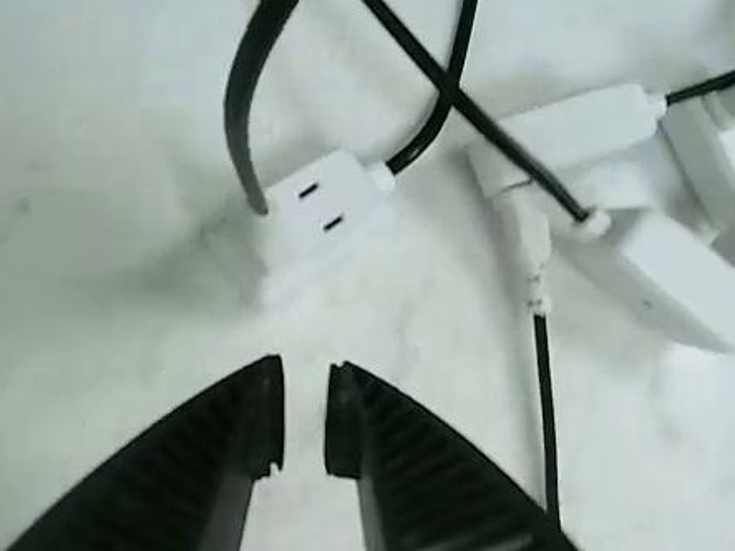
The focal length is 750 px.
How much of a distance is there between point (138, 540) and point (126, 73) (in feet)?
0.573

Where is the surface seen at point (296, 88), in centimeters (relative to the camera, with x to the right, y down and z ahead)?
(-2.2, -5.9, 23.4)

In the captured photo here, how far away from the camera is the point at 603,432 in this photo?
0.771 ft

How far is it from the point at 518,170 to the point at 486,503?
157mm

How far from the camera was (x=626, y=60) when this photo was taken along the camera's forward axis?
255 mm

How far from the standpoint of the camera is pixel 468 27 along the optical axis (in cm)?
24.6

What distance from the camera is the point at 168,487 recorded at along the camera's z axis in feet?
0.320

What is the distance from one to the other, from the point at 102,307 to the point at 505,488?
0.501ft

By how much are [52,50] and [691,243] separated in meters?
0.198

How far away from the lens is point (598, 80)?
25.3 centimetres

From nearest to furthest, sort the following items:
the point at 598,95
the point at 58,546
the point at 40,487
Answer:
the point at 58,546
the point at 40,487
the point at 598,95

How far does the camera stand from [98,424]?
0.213 metres

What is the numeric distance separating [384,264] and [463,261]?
25 millimetres

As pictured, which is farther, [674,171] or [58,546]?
[674,171]

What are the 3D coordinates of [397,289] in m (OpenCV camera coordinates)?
(0.009, 0.004, 0.231)

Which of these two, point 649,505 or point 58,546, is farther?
point 649,505

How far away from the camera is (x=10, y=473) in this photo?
206mm

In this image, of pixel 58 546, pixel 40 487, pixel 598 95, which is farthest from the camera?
pixel 598 95

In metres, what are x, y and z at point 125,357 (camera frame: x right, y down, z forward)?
(-0.071, 0.024, 0.216)

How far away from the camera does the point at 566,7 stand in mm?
254

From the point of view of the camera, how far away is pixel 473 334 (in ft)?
0.765

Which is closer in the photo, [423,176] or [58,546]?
[58,546]
